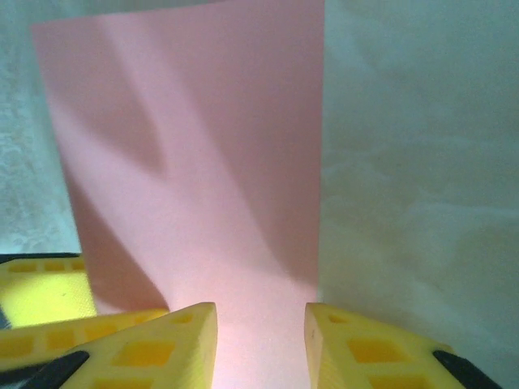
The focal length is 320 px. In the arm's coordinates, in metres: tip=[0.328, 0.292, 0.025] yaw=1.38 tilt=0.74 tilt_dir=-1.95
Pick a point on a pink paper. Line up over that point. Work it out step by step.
Pink paper: pixel (186, 109)
Spot straight below the gripper: (290, 296)
Error right in the picture ≈ -0.039 m
Error up in the picture ≈ 0.058 m
Picture right, in the arm's axes = (cos(yaw), sin(yaw)) = (cos(1.38), sin(1.38)) = (0.190, 0.982)
Picture up, in the arm's axes = (-sin(yaw), cos(yaw)) = (-0.982, 0.190)
Move = error right · picture right + error up · picture up = -0.039 · (0.190, 0.982) + 0.058 · (-0.982, 0.190) = (-0.064, -0.027) m
Target = tip + move = (0.328, 0.292) + (-0.064, -0.027) = (0.264, 0.265) m
Length of the move = √((-0.064)² + (-0.027)²) = 0.069 m
Lined up already (within 0.02 m)? 0.069 ≥ 0.02, so no
